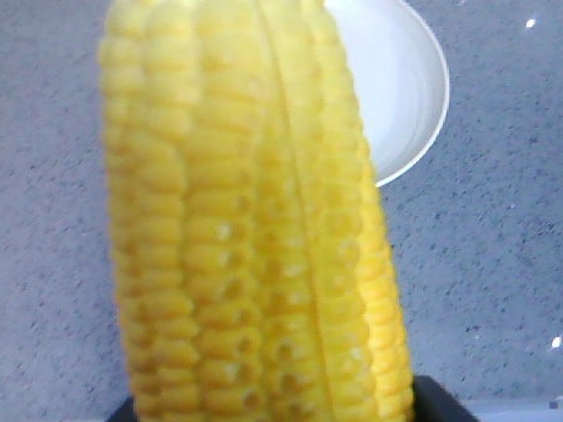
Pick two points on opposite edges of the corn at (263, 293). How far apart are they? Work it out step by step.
Actual size ≈ 4.4 cm
Edge pixels: (120, 317), (392, 273)
Size in pixels = √((392 - 120)² + (317 - 273)²) = 276 px
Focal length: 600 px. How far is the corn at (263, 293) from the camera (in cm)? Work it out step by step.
Depth = focal length × actual size / size in pixels = 600 × 4.4 / 276 = 9.6 cm
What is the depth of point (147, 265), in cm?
9.0
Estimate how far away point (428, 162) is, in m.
0.439
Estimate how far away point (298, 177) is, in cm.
8.8
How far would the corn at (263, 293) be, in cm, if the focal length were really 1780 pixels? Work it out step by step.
Depth = focal length × actual size / size in pixels = 1780 × 4.4 / 276 = 28.4 cm
